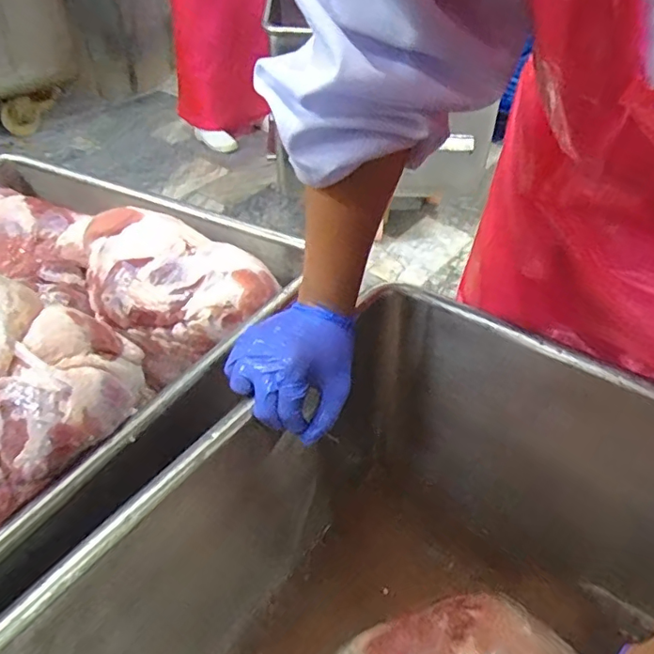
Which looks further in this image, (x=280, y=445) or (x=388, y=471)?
(x=388, y=471)

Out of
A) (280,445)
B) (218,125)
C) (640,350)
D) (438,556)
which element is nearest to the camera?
(640,350)

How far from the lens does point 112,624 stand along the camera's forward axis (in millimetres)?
404

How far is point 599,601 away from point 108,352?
644 mm

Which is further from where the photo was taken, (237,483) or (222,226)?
(222,226)

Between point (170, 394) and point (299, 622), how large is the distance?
1.223ft

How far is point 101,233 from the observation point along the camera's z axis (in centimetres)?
67.4

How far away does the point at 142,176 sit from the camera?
211.6 centimetres

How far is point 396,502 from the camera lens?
2.432ft

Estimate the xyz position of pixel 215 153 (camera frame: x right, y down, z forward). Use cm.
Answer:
(-46.7, -72.6, 220.9)

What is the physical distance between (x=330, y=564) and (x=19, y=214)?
67.7 centimetres

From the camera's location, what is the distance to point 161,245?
0.69 meters

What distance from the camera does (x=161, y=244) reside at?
2.267 ft

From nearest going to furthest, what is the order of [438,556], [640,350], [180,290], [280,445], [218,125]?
[640,350] < [280,445] < [180,290] < [438,556] < [218,125]

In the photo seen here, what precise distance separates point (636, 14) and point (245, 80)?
214.5 cm

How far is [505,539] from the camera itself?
0.71m

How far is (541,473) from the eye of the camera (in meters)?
0.74

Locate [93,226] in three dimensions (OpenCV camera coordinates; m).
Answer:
(-0.302, -0.129, 0.681)

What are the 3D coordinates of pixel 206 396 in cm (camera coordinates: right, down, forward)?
(-12.7, 7.3, 55.5)

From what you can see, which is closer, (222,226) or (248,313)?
(248,313)

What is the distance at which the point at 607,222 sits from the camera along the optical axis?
1.305 ft

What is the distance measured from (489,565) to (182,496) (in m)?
0.47

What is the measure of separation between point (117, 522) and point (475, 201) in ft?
6.00
